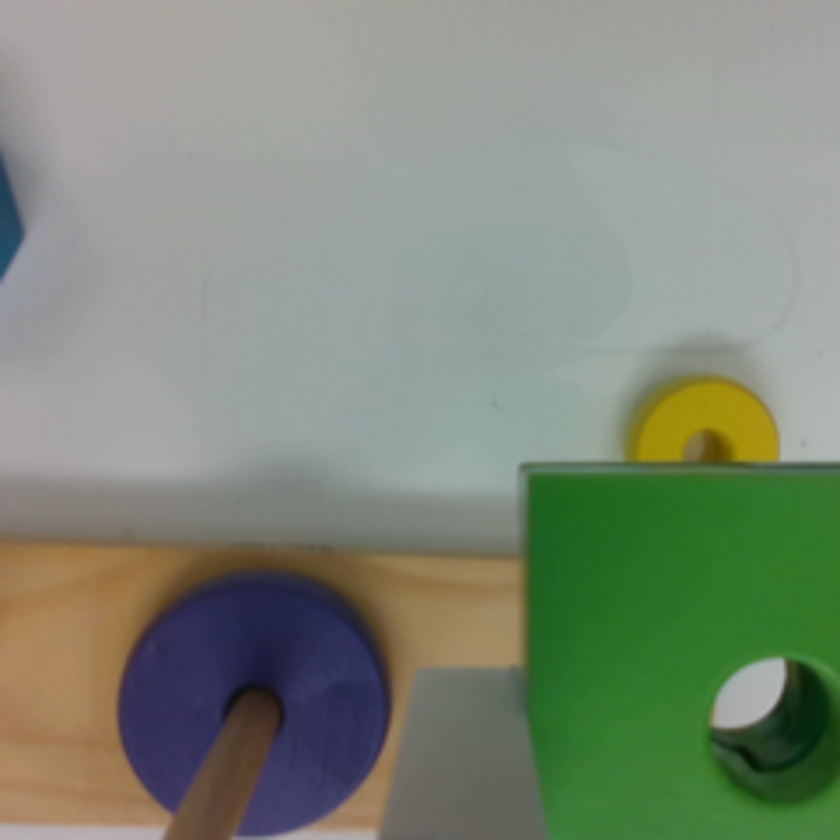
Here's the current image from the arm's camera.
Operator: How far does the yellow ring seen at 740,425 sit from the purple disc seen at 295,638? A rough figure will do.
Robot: 0.15 m
